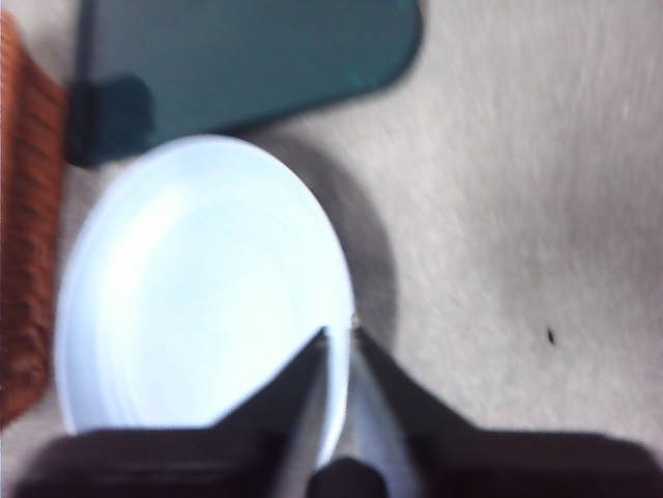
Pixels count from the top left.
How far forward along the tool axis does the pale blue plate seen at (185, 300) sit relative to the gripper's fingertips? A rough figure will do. Estimated 12 cm.
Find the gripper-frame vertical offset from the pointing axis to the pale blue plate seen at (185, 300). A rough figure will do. You'd move 5 cm down.
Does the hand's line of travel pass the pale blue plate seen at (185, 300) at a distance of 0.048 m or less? No.
